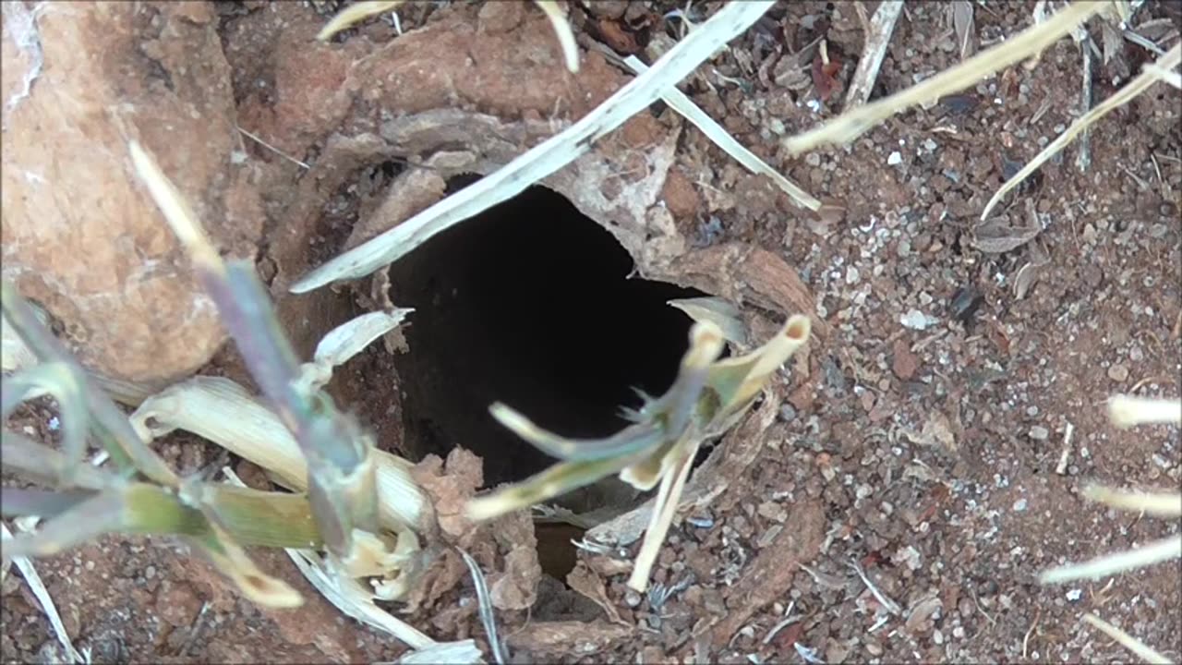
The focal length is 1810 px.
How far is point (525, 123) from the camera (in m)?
0.133
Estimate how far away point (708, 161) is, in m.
0.136
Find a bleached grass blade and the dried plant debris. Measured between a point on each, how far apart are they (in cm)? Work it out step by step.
Bleached grass blade: pixel (266, 441), depth ~ 13.4 cm
Dried plant debris: pixel (651, 433), depth ~ 11.9 cm
Difference in the image plane ~ 2.8 cm
Depth difference = 13.4 - 11.9 = 1.5 cm
Straight-line distance = sqrt(difference in the image plane**2 + depth difference**2) = sqrt(2.8**2 + 1.5**2) = 3.2 cm
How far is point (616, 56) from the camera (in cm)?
13.4
